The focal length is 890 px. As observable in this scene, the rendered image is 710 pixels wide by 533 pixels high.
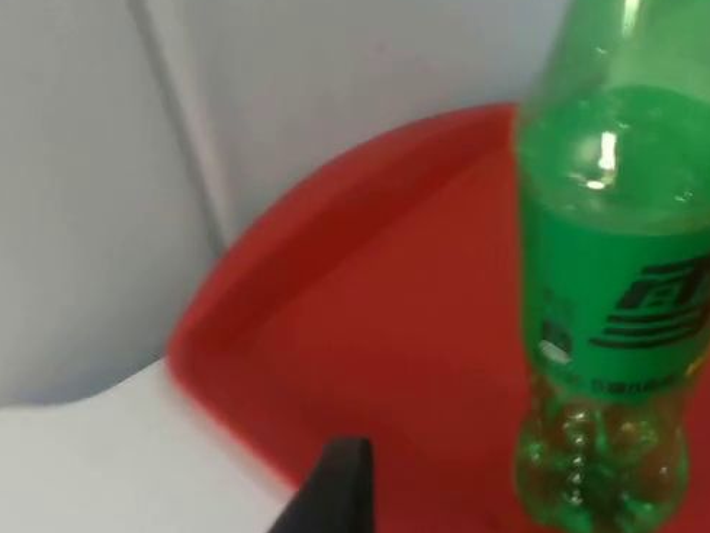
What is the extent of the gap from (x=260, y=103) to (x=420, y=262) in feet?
0.348

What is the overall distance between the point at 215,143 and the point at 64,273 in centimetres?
8.5

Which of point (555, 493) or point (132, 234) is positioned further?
point (132, 234)

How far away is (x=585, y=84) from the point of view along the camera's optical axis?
0.644ft

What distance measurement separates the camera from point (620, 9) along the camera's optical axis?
18.5 centimetres

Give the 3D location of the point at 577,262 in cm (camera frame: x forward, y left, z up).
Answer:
(21.2, -5.3, 0.1)

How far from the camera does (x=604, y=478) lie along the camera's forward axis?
0.950ft

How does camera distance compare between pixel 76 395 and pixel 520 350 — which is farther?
pixel 76 395

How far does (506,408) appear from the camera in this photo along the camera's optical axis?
361mm

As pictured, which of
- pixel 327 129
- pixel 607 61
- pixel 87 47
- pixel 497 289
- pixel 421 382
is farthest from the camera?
pixel 327 129

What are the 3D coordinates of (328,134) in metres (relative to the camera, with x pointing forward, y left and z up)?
(0.440, 0.013, 0.065)

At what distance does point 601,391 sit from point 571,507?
0.076 meters

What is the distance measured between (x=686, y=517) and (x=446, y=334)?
0.407ft

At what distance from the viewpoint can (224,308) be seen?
401mm

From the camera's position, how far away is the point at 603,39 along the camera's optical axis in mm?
190

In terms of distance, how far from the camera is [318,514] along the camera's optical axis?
0.093m

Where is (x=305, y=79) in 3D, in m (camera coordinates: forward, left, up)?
(0.411, 0.023, 0.086)

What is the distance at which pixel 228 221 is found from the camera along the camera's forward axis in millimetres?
428

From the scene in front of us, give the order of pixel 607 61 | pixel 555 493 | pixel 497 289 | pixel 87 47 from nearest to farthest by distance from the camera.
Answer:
pixel 607 61, pixel 555 493, pixel 87 47, pixel 497 289

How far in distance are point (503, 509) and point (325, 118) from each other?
20.4 centimetres

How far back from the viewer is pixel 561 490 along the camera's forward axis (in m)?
0.300

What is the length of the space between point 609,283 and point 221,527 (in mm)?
195

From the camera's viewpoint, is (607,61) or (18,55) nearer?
(607,61)
